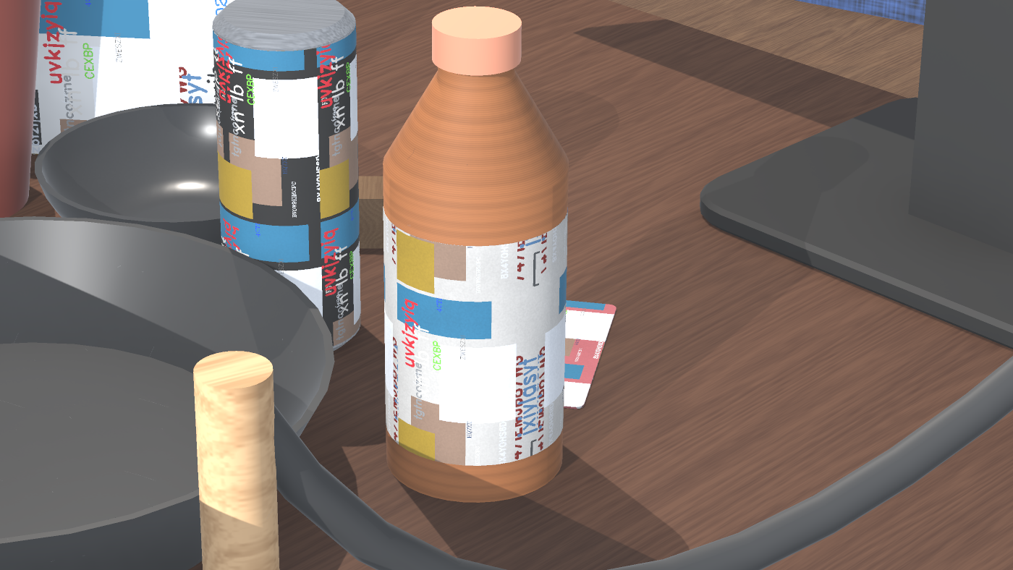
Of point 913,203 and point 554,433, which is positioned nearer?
point 554,433

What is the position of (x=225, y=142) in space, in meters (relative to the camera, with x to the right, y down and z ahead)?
(-0.105, -0.053, 1.023)

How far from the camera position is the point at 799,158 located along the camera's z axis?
1.207 metres

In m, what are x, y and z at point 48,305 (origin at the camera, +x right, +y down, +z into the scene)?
(-0.177, 0.008, 1.059)

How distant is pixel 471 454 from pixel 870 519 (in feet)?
0.461

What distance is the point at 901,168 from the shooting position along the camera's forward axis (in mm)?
1198

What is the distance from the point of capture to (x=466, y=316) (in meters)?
0.930

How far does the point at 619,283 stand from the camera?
1118 mm

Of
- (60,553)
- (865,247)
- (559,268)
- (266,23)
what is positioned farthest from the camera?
(865,247)

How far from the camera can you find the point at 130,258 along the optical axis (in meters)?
1.055

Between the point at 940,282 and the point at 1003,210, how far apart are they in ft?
0.151

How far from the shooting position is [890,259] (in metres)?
1.117

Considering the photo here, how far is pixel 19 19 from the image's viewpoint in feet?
3.692

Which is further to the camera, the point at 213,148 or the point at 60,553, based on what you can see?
the point at 213,148

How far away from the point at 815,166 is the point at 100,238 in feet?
1.068

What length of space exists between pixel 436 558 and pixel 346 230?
50.3 centimetres

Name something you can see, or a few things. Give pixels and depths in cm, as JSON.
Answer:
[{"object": "bottle", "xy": [475, 273], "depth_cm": 92.2}]

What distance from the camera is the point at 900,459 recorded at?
60.4 cm
